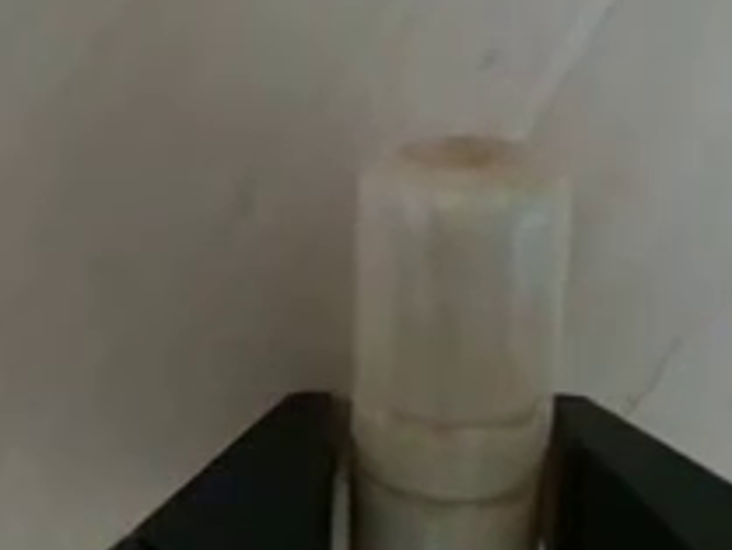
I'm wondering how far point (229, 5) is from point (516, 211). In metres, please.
0.031 m
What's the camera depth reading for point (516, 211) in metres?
0.085 m
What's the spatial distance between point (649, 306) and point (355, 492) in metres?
0.037 m
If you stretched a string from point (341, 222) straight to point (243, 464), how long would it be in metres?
0.026 m
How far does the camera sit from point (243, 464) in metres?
0.088 m
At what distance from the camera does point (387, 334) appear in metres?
0.088 m
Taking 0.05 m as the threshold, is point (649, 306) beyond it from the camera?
yep
